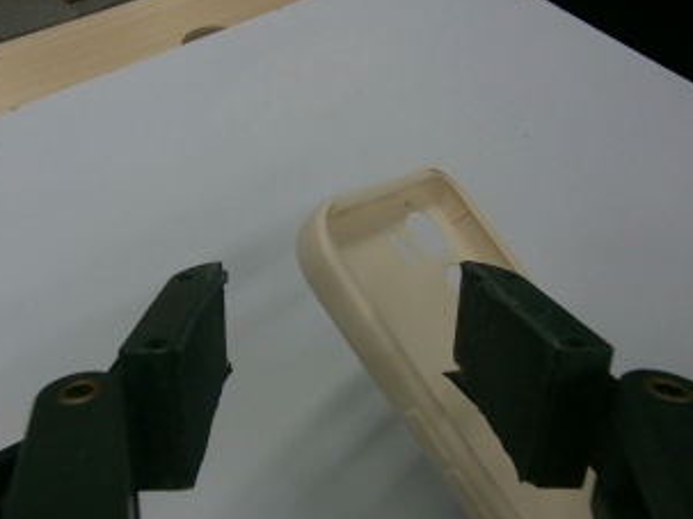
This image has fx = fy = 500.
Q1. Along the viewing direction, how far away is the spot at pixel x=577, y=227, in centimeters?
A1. About 28.9 cm

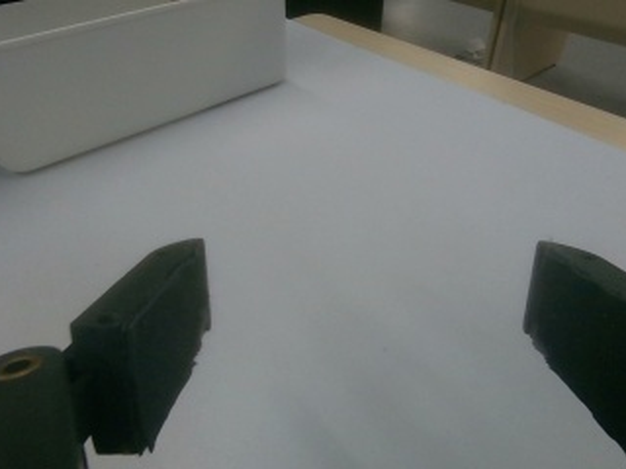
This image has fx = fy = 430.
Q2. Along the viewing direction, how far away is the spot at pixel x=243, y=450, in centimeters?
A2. About 17.8 cm

